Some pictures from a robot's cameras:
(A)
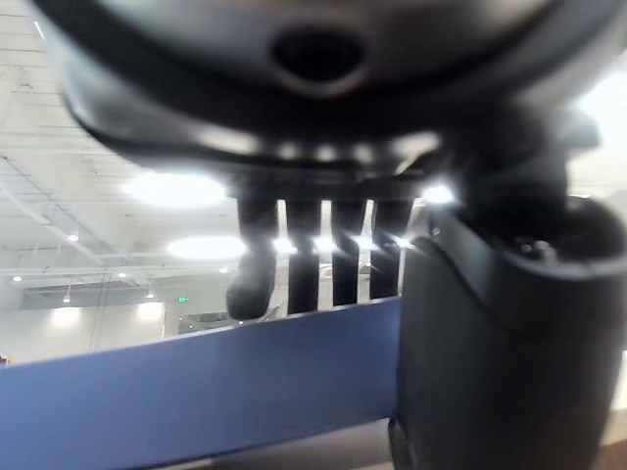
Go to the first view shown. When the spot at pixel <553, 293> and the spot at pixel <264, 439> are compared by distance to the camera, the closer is the spot at pixel <553, 293>.
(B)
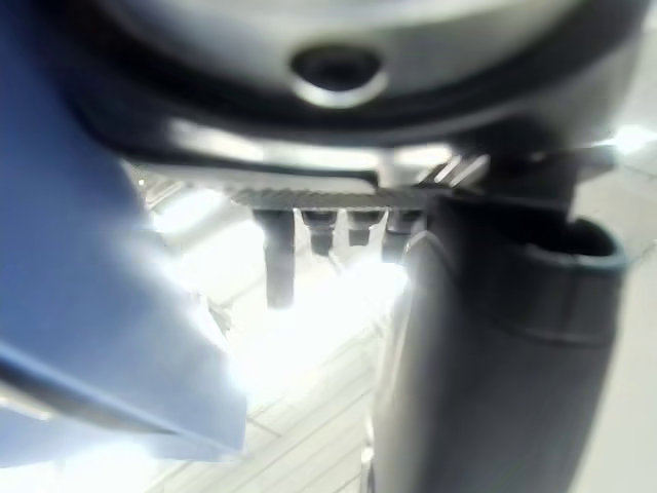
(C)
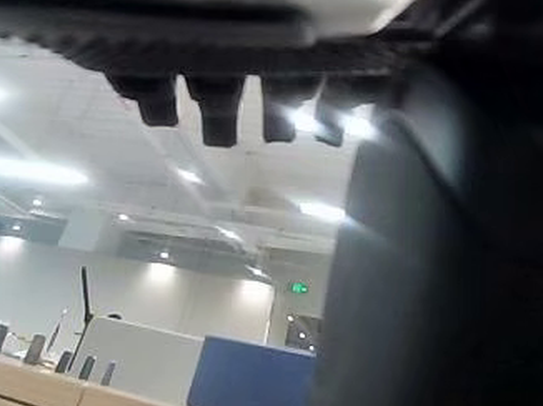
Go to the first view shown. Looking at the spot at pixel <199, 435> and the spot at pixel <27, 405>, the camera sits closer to the spot at pixel <27, 405>.
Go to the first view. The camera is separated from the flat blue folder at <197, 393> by 0.08 m.
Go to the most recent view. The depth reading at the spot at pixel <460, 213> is 0.06 m.
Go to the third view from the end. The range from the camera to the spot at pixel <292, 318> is 0.09 m.
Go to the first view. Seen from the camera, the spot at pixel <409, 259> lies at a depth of 0.06 m.
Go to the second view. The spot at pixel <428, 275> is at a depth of 0.06 m.
